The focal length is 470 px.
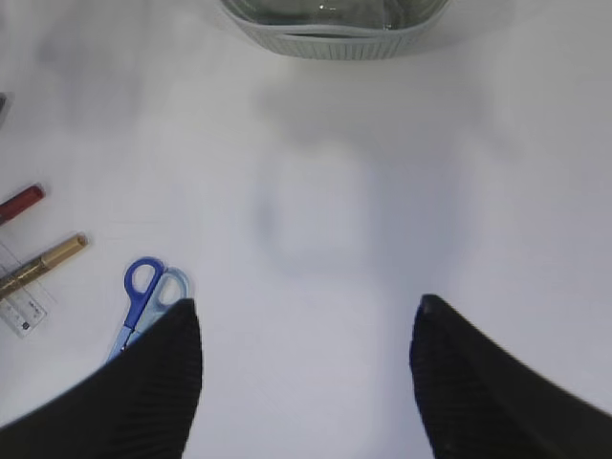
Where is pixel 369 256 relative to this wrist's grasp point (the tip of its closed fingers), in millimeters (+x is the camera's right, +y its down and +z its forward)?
(49, 10, 241)

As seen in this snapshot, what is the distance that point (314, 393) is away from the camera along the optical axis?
364mm

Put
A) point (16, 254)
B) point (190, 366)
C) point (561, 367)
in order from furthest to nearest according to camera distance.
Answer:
point (16, 254)
point (561, 367)
point (190, 366)

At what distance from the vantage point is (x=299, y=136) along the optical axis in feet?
1.216

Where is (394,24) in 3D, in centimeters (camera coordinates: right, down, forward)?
(6.6, -14.2, 35.9)

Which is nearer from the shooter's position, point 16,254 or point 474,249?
point 474,249

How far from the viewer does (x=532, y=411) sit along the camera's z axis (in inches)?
2.76

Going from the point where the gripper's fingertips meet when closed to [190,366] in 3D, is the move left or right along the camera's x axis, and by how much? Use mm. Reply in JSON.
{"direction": "left", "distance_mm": 26}

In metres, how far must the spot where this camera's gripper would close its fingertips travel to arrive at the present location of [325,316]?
0.250

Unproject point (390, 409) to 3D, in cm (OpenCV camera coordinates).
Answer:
(6.3, 15.1, 35.8)

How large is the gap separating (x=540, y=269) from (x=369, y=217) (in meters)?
0.131

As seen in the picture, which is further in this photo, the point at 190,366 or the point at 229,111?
the point at 229,111

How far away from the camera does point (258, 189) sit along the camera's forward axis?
1.222 feet

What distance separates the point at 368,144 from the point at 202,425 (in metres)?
0.256

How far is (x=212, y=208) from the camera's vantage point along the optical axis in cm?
37.6

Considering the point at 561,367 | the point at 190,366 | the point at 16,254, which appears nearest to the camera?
the point at 190,366

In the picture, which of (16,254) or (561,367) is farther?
(16,254)

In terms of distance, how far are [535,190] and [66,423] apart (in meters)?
0.354

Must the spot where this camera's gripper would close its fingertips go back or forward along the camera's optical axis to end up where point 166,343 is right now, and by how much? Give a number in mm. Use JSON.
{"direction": "back", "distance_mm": 27}

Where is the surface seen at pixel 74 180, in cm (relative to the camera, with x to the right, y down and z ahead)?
(-19.2, -2.5, 38.7)

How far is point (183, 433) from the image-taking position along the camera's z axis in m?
0.104

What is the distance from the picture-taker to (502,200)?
355 millimetres

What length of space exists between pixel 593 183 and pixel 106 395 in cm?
36.9

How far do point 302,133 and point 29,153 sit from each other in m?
0.228

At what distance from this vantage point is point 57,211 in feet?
1.273

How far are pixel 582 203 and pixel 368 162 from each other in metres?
0.160

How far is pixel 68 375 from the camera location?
38.2 centimetres
